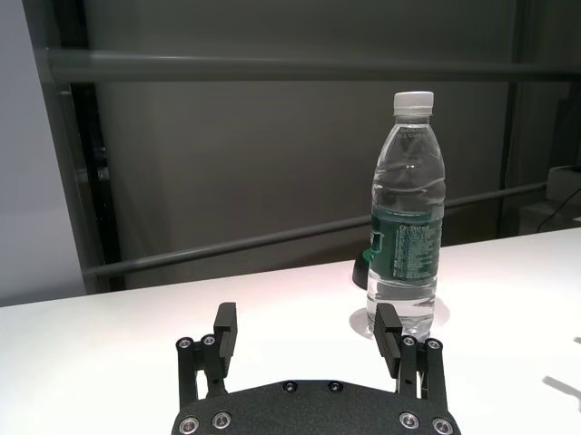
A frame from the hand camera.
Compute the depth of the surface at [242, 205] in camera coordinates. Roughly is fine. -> 0.96 m
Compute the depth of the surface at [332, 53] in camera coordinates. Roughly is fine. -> 0.95 m
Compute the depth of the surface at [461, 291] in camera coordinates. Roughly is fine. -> 0.43 m
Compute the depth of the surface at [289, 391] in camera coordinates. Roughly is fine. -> 0.10 m
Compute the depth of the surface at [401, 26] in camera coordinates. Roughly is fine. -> 1.01 m
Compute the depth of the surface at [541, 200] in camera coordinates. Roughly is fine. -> 1.19 m
